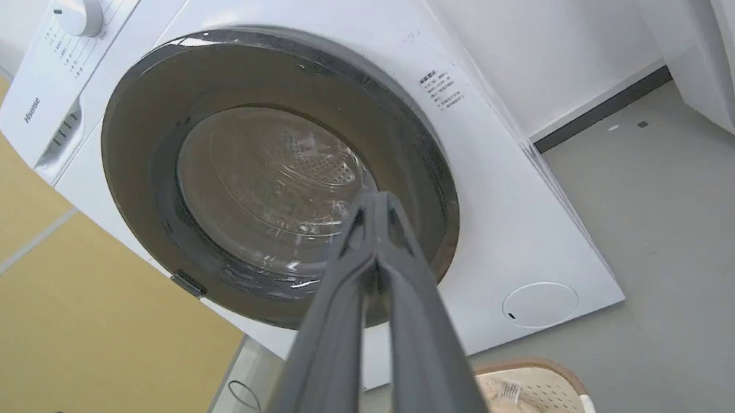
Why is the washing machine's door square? The door isn't square; it's round.
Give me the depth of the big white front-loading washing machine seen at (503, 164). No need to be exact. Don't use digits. four hundred thirty-one millimetres
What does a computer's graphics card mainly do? It processes and renders the images shown on the screen.
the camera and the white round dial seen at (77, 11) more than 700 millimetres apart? no
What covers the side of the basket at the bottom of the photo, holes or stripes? Holes
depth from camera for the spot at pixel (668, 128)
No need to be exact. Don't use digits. seven hundred sixteen millimetres
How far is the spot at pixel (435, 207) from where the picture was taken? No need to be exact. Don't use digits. four hundred twenty-six millimetres
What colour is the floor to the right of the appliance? The floor is grey.
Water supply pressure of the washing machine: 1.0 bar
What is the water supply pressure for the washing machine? 1.0 bar
